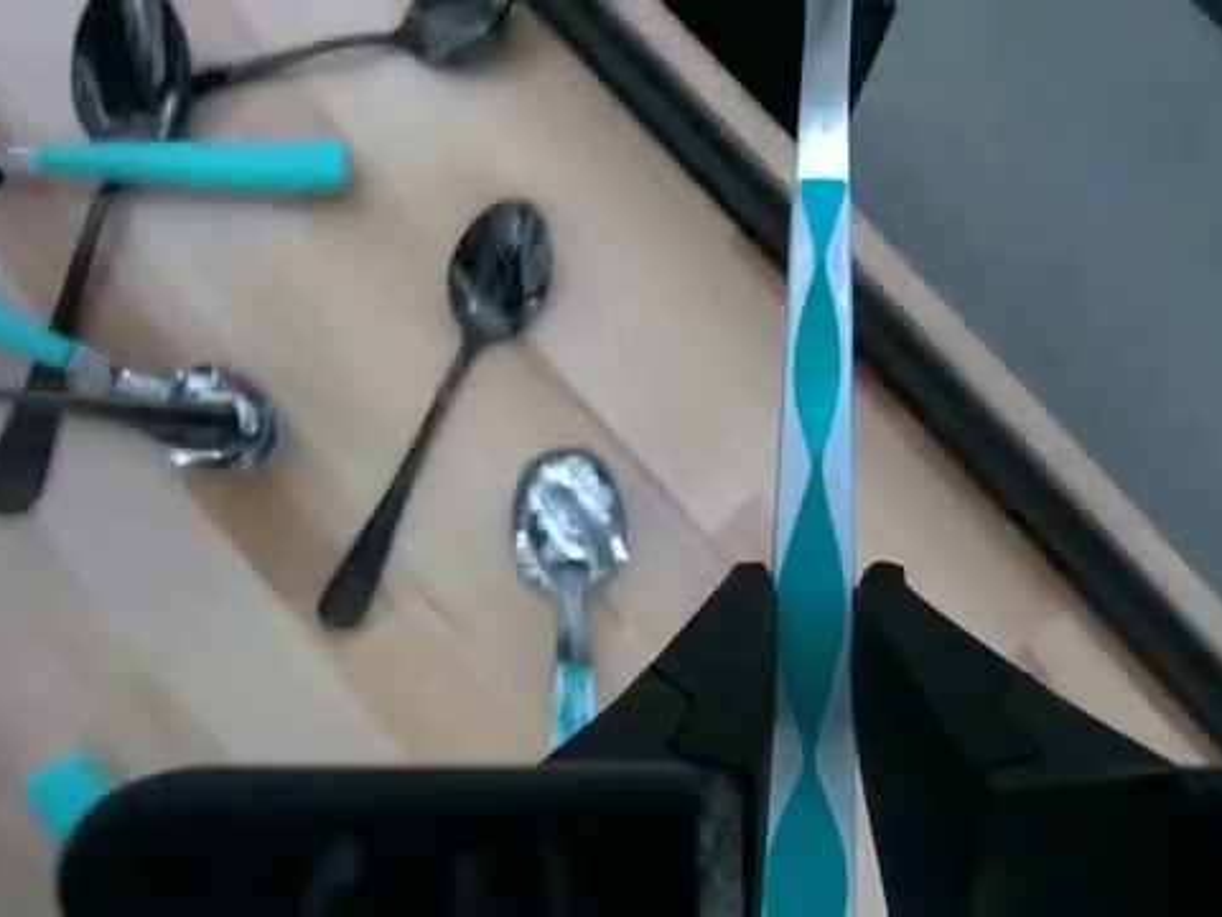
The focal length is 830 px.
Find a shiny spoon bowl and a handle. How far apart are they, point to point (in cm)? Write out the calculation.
Shiny spoon bowl: pixel (571, 531), depth ≈ 29.9 cm
Handle: pixel (276, 169), depth ≈ 31.1 cm
Gap across the image ≈ 17.8 cm
Depth gap = 31.1 - 29.9 = 1.2 cm
Straight-line distance = √(gap across the image² + depth gap²) = √(17.8² + 1.2²) = 17.8 cm
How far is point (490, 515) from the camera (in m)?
0.31
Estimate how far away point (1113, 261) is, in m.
1.30
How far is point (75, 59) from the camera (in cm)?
30.4
